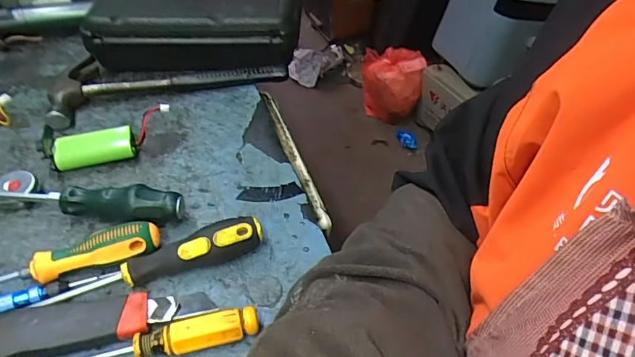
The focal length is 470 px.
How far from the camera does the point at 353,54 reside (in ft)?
7.124

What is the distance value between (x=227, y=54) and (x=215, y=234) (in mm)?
261

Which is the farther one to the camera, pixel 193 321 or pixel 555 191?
pixel 193 321

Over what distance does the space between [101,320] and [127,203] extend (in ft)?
0.303

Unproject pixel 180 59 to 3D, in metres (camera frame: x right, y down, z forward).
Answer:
(-0.156, -0.136, 0.534)

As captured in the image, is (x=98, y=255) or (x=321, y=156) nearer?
(x=98, y=255)

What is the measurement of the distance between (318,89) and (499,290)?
1.723 metres

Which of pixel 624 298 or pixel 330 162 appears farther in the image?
pixel 330 162

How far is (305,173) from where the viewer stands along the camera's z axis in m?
0.471

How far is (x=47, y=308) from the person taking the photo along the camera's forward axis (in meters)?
0.314

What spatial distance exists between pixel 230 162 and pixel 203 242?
0.114 metres

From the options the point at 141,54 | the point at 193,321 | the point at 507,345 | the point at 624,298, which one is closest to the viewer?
the point at 624,298

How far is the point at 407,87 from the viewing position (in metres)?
1.662

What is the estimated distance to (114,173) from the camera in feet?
1.407

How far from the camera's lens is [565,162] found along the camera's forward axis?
20.1cm

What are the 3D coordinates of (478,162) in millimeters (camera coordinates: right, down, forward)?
(105, -11, 304)

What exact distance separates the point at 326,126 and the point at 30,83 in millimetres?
1208

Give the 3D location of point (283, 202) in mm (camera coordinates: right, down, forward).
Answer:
(-29, 20, 400)

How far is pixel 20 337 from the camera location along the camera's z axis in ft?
0.970

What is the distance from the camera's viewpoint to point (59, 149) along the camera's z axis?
422mm

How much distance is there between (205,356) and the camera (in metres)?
0.307

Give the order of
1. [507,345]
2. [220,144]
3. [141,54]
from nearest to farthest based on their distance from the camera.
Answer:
1. [507,345]
2. [220,144]
3. [141,54]

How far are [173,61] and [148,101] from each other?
6.1 centimetres
